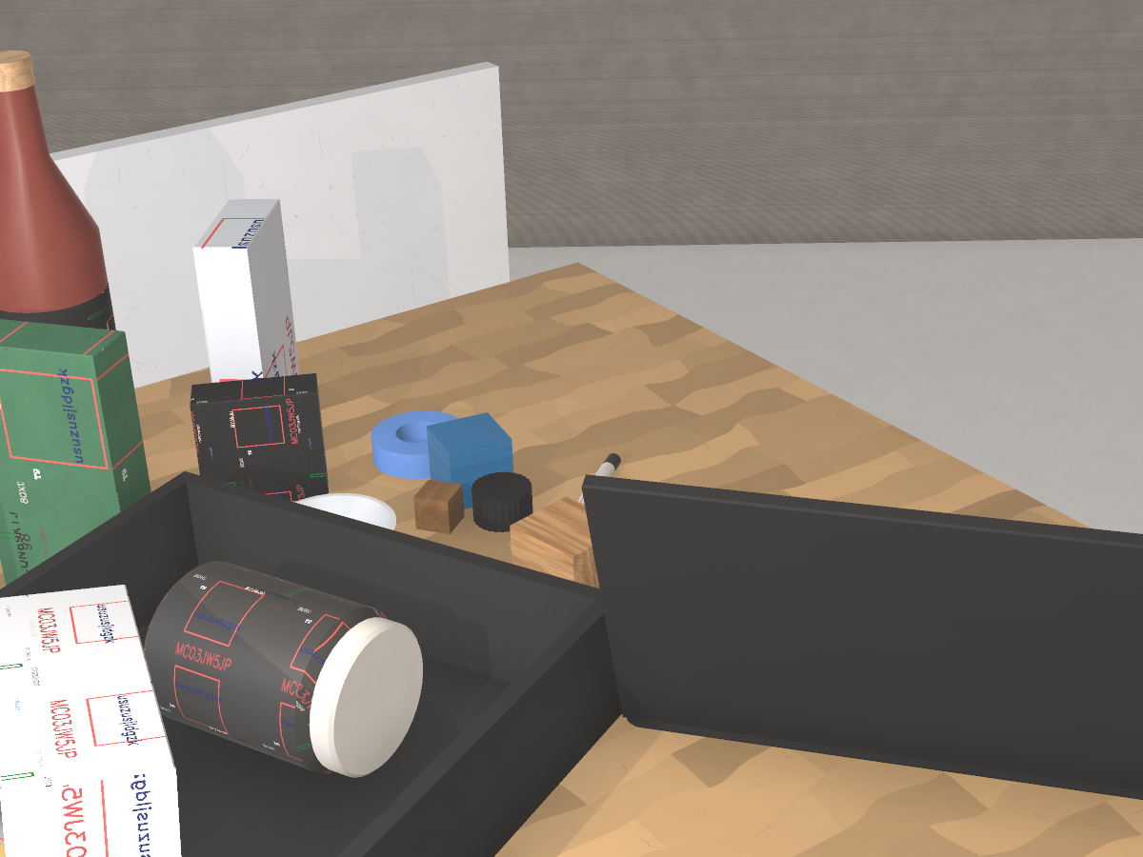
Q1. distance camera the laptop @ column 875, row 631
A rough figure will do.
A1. Approximately 823 mm

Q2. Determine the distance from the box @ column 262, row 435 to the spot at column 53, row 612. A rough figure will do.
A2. Approximately 334 mm

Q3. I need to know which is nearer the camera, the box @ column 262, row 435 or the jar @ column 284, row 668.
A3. The jar

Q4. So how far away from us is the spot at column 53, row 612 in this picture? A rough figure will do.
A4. Approximately 821 mm

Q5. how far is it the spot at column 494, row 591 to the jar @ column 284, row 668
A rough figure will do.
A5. Approximately 135 mm

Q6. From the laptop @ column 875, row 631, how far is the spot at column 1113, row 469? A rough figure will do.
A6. Approximately 2368 mm

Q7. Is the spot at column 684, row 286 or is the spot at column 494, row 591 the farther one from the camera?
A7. The spot at column 684, row 286

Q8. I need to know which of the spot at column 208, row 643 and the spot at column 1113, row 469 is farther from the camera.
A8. The spot at column 1113, row 469

